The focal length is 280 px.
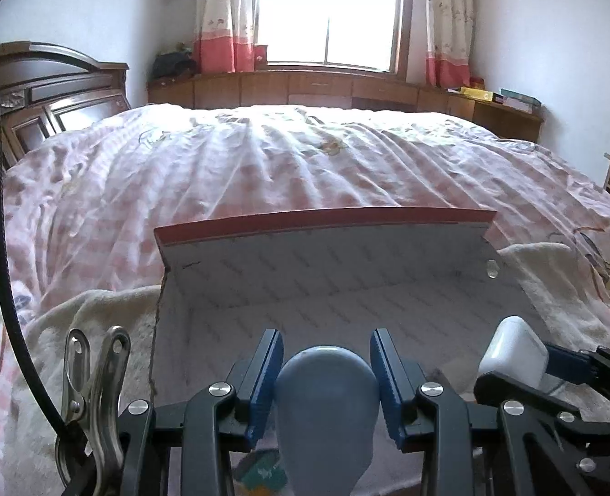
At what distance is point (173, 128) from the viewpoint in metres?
0.751

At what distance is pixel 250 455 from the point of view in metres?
0.133

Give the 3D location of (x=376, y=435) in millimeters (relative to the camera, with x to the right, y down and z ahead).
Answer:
(45, 124, 151)

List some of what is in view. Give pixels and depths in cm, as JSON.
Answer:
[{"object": "open red-edged box", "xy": [328, 227], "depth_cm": 19.3}, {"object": "pink bed", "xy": [282, 154], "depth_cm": 41.8}]

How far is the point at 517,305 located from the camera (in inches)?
7.47

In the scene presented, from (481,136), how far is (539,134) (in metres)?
1.315

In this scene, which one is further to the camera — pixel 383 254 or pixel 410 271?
pixel 410 271

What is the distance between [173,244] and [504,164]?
657 mm

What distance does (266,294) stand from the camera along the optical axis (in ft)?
0.755

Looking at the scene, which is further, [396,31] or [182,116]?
[396,31]

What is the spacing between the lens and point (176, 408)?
2.81 inches

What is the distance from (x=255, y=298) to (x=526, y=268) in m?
0.320

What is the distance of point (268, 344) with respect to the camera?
103mm

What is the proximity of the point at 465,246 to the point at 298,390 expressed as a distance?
0.213 metres

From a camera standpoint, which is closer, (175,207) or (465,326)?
(465,326)

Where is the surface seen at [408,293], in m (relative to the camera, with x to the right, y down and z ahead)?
(0.096, 0.042, 0.247)

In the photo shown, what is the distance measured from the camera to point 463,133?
1.001 meters

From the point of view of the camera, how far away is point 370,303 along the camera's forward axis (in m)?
0.238
